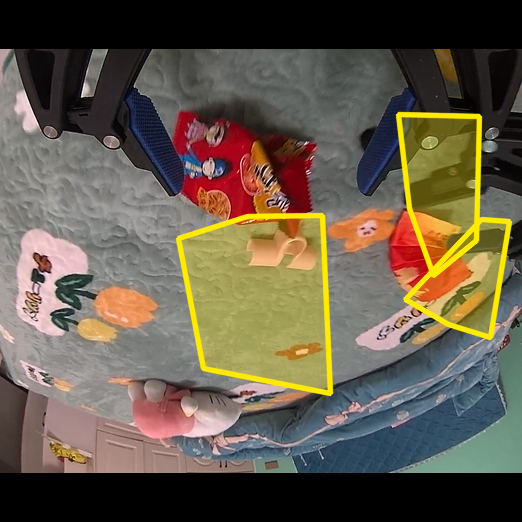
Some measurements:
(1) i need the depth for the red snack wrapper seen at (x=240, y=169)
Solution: About 13.6 cm.
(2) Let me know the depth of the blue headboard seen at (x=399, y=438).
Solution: About 123.3 cm.
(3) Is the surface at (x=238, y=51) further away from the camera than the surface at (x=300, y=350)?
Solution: No.
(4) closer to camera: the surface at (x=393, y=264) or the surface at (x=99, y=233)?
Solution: The surface at (x=99, y=233).
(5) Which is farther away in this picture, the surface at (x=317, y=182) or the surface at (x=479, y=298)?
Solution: The surface at (x=479, y=298).
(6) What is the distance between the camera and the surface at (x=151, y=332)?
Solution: About 31.7 cm.
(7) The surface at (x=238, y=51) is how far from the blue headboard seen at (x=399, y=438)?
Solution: About 210.5 cm.
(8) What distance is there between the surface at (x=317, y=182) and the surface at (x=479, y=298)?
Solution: About 59.3 cm.
